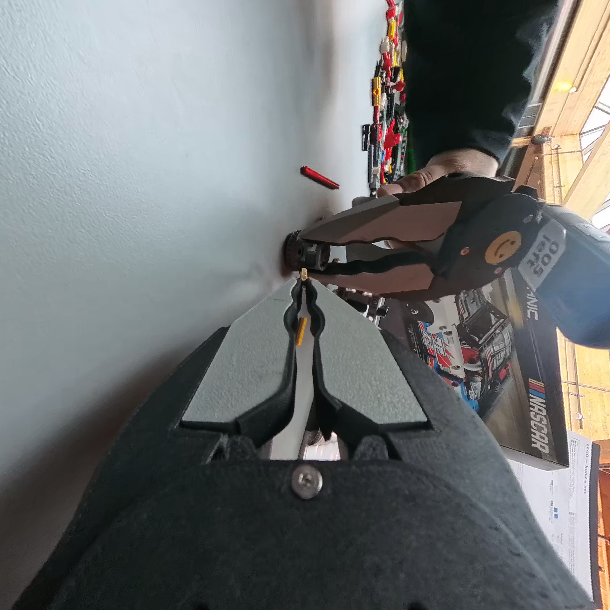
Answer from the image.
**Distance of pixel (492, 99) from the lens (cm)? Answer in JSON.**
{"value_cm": 19}

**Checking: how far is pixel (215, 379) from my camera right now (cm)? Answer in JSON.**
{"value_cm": 8}

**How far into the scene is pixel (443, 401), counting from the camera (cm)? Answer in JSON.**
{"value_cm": 7}

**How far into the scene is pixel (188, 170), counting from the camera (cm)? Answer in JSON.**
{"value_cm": 10}

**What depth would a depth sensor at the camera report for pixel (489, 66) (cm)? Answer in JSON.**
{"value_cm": 18}

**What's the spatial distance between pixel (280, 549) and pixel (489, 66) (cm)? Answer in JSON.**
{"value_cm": 29}

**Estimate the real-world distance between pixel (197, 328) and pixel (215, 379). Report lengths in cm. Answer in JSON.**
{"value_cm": 5}

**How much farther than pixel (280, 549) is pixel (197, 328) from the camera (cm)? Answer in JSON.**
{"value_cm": 8}

